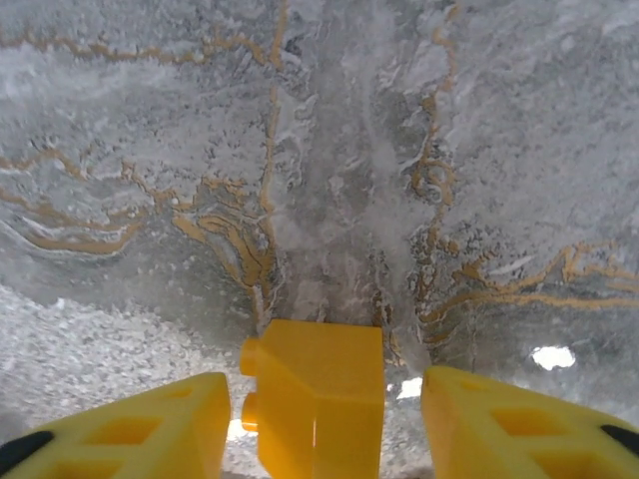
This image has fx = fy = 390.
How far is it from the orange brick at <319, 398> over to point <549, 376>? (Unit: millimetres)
63

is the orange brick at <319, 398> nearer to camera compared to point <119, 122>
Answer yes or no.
yes

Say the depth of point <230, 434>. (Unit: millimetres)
114

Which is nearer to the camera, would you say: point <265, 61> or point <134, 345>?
point <265, 61>

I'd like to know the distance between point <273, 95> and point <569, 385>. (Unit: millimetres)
103

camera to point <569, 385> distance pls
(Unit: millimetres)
98

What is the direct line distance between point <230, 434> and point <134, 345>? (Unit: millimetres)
38

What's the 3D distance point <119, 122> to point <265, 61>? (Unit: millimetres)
40

